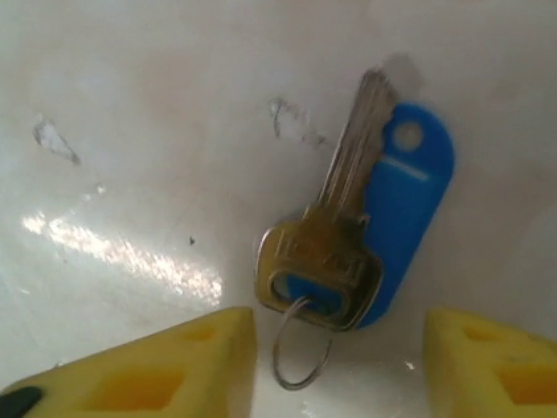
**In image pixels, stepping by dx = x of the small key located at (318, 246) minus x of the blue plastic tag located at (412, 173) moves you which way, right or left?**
left

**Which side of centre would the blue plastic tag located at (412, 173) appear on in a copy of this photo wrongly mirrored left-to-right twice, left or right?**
right

